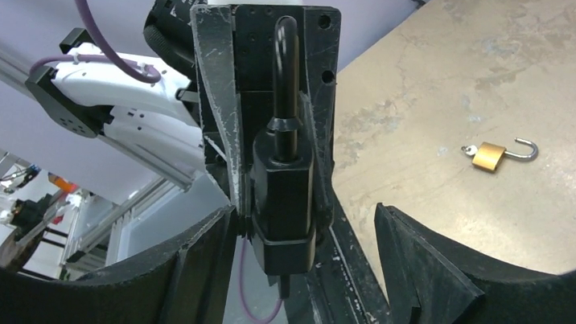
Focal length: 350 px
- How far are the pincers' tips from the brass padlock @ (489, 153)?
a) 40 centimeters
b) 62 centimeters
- a
